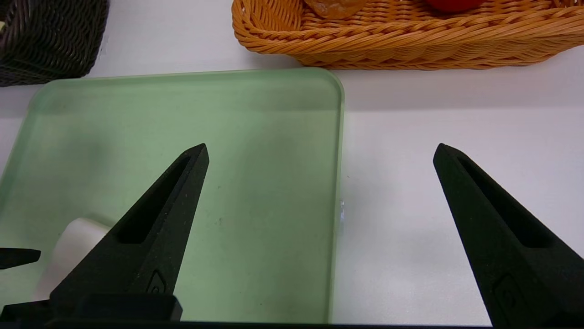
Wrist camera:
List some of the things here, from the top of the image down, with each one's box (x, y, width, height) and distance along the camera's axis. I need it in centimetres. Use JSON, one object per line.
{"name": "brown wicker basket", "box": [232, 0, 352, 69], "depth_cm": 21.0}
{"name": "black wicker basket", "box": [0, 0, 109, 87], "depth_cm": 30.4}
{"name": "green plastic tray", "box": [0, 68, 343, 255], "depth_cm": 26.4}
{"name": "white object", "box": [33, 218, 77, 83], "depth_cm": 27.6}

